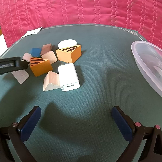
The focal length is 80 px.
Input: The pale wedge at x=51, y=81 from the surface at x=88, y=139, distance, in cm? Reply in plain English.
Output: Going straight from the pale wedge at x=51, y=81 to the surface at x=88, y=139 covers 10.6 centimetres.
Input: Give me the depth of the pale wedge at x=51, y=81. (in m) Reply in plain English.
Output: Seen from the camera, the pale wedge at x=51, y=81 lies at a depth of 0.132 metres.
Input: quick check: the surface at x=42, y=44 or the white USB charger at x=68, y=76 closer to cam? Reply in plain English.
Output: Of the surface at x=42, y=44 and the white USB charger at x=68, y=76, nearest the camera position is the white USB charger at x=68, y=76.
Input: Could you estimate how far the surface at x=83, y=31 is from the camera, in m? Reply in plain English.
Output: The camera sees the surface at x=83, y=31 at a depth of 0.322 metres.
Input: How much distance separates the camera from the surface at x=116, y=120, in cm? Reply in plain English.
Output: The distance from the camera to the surface at x=116, y=120 is 9.0 centimetres.
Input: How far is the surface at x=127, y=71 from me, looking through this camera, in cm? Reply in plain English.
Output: The camera is separated from the surface at x=127, y=71 by 16.2 centimetres.
